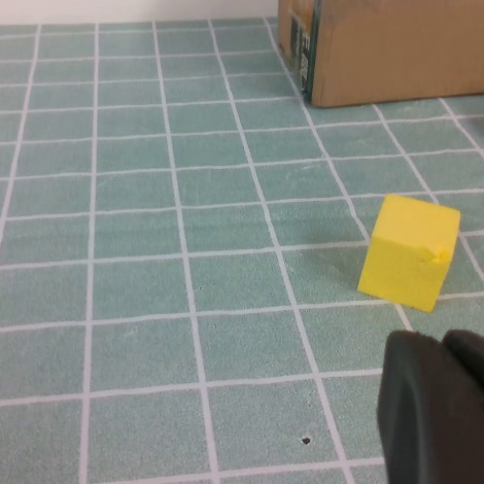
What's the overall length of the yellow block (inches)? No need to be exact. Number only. 2
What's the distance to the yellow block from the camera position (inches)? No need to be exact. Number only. 11
